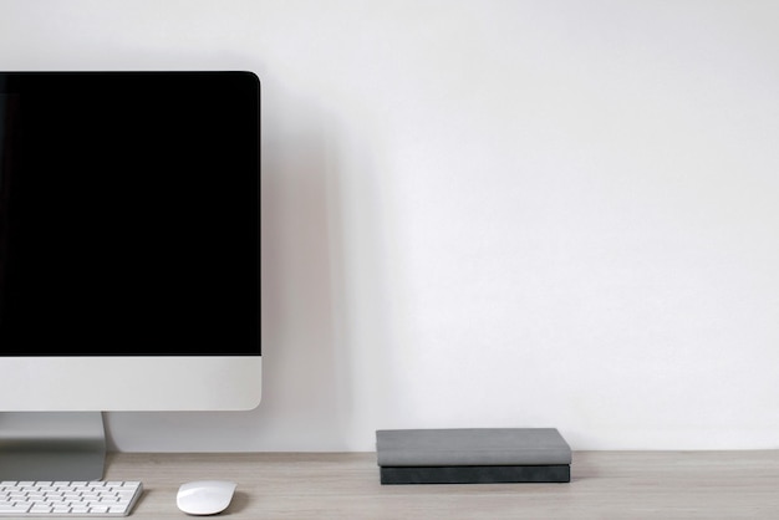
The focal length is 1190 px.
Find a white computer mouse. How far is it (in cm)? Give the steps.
Position in the image: (204, 496)
Endpoints: (176, 501), (234, 490)
Size in the image = √((234 - 176)² + (501 - 490)²) = 59 px
Real size ≈ 6.7 cm
Depth = focal length · real size / size in the image = 1190 · 6.7 / 59 = 135.1 cm
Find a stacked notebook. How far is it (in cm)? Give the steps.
Position in the image: (473, 455)
Endpoints: (378, 455), (570, 455)
Size in the image = 570 - 378 = 192 px
Real size ≈ 22.9 cm
Depth = focal length · real size / size in the image = 1190 · 22.9 / 192 = 141.9 cm
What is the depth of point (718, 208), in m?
1.57
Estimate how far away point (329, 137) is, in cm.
157.8
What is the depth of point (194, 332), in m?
1.42
